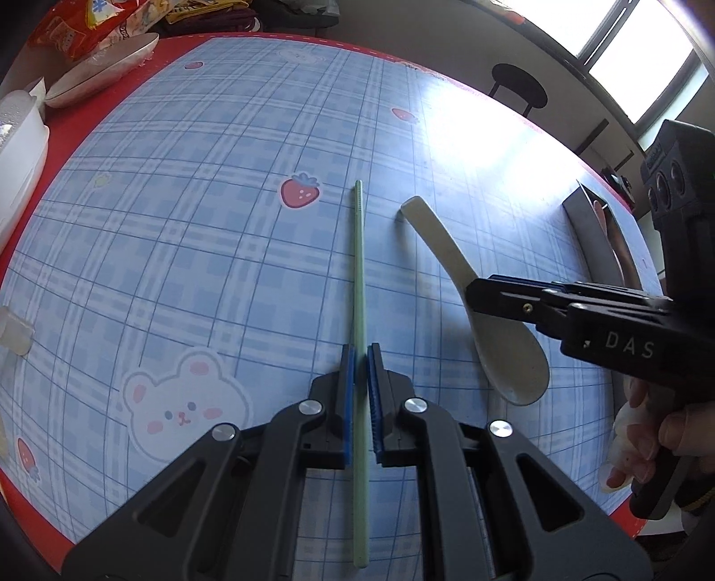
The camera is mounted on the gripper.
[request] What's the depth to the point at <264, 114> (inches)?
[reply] 7.4
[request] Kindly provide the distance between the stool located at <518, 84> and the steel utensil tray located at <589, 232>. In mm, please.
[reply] 901
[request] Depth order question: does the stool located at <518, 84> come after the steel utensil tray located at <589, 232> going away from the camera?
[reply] yes
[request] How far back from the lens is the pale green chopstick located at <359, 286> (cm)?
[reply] 14.5
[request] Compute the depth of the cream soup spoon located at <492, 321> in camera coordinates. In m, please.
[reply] 0.144
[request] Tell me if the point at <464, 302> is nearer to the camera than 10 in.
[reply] yes
